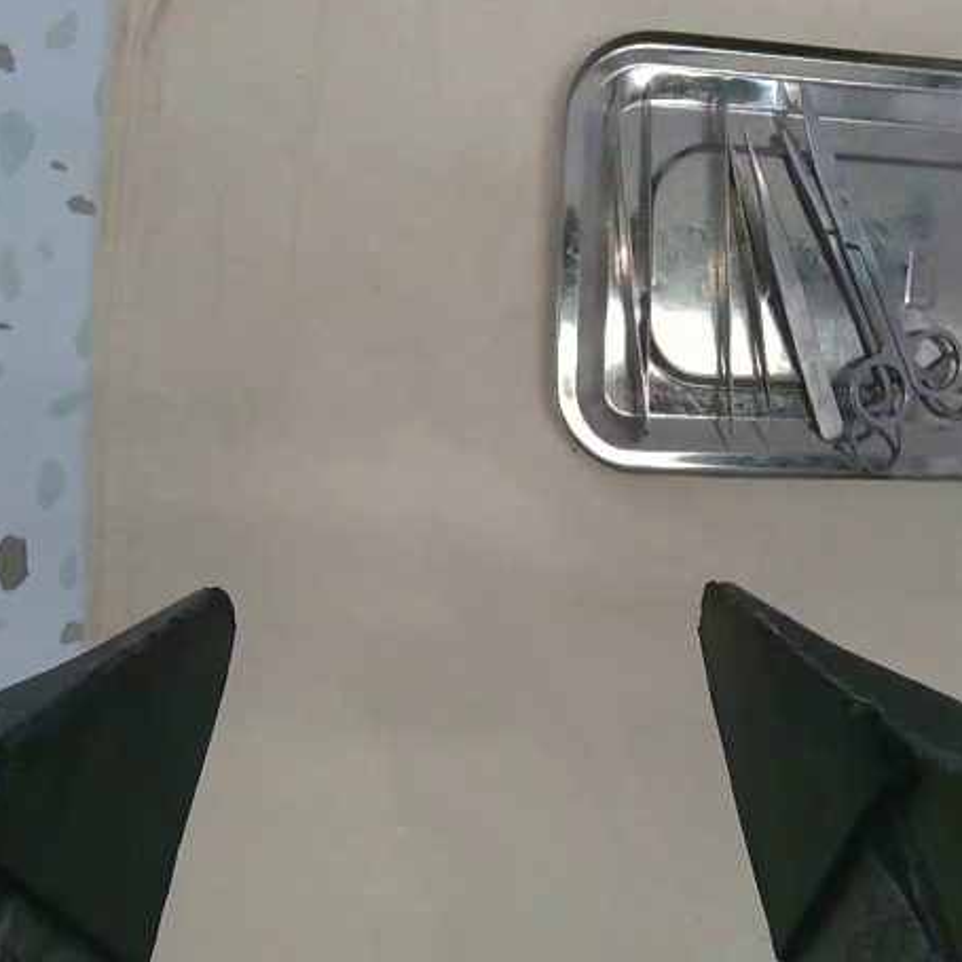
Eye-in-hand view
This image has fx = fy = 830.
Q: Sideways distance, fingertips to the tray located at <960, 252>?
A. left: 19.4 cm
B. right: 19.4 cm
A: B
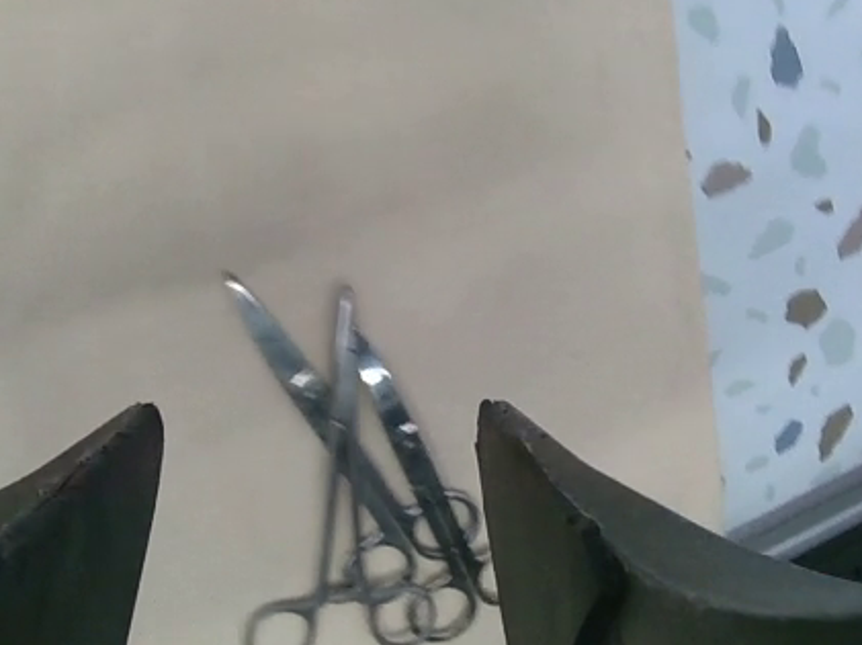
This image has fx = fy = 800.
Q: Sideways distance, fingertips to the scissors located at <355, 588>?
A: right: 0.5 cm
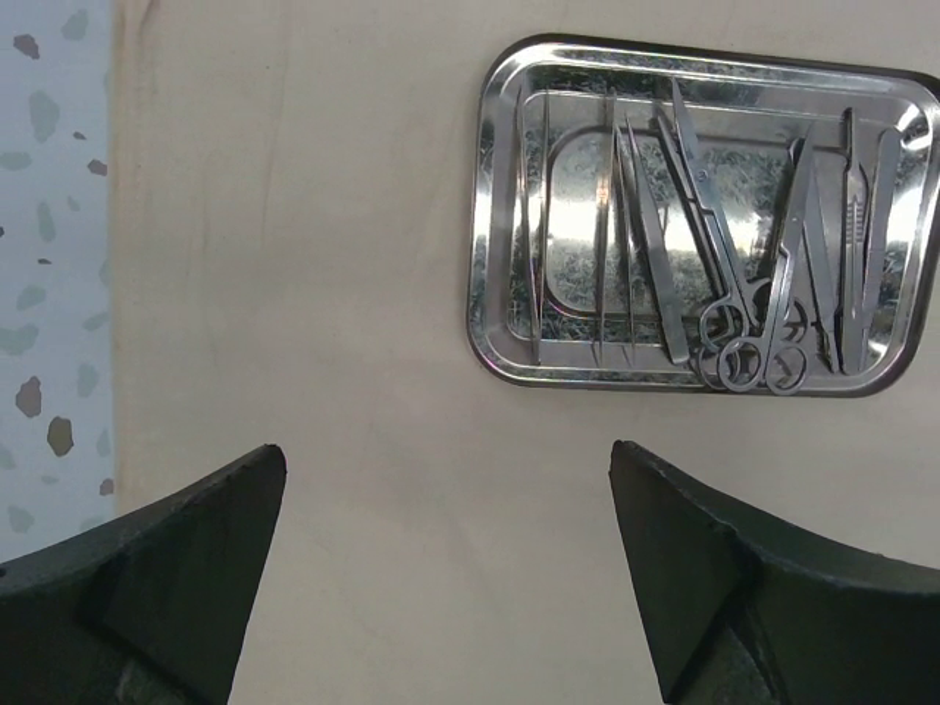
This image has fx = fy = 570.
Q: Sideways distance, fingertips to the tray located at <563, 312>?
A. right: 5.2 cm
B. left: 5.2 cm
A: A
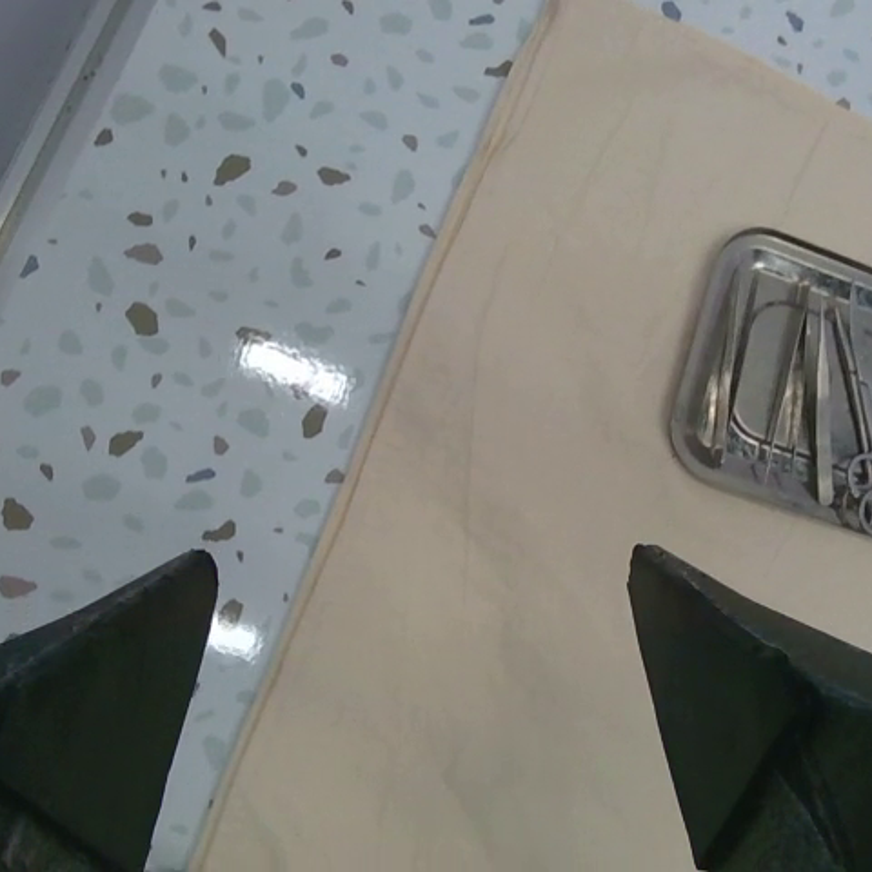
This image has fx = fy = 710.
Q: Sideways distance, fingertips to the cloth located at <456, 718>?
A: right: 0.6 cm
